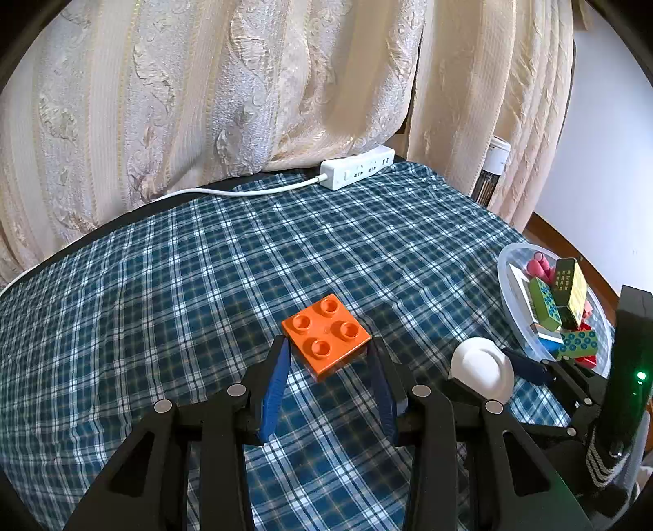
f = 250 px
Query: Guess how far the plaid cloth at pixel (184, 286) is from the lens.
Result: About 9.2 inches.
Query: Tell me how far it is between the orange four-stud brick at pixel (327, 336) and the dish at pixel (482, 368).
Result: About 5.6 inches.
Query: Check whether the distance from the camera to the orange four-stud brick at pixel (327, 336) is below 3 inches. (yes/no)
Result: No.
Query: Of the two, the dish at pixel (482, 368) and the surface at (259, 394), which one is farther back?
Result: The dish at pixel (482, 368).
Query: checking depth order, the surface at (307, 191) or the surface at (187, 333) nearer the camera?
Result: The surface at (187, 333).
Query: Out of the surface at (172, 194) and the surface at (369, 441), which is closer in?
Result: The surface at (369, 441).
